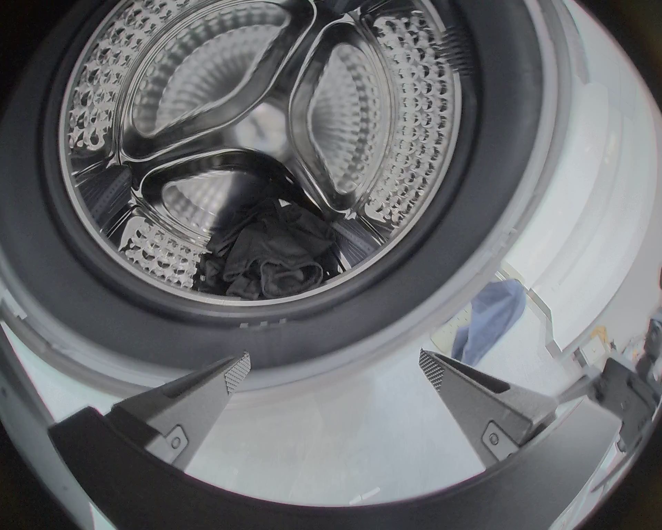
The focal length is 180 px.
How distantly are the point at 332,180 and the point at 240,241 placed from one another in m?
0.212

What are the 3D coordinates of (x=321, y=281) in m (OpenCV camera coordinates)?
(-0.010, 0.019, 0.206)

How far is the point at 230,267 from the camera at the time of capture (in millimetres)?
195

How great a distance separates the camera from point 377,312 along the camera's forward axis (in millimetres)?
163

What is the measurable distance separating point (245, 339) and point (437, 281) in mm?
176

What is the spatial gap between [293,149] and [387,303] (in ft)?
0.904

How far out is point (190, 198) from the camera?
25.8 cm

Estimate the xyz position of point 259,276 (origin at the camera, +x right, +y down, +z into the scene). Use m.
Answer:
(-0.078, 0.013, 0.187)

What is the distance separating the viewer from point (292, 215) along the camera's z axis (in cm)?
29.1

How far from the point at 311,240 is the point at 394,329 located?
0.555 ft

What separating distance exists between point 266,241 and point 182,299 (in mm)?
118

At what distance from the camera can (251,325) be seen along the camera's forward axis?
6.03 inches

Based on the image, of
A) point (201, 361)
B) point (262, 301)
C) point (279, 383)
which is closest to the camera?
point (201, 361)

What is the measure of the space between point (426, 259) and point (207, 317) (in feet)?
0.678

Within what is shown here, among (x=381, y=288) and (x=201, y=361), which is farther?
(x=381, y=288)

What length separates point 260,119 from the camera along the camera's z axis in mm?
211

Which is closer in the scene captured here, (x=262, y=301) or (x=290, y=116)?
(x=262, y=301)

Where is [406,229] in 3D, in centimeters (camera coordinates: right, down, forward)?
(8.1, -3.8, 18.3)

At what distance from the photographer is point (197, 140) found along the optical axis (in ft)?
0.647

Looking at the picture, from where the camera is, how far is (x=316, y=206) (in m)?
0.353

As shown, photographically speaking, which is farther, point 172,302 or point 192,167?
point 192,167

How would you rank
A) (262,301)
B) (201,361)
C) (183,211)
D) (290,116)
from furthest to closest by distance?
(183,211), (290,116), (262,301), (201,361)

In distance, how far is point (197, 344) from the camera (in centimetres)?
11.3
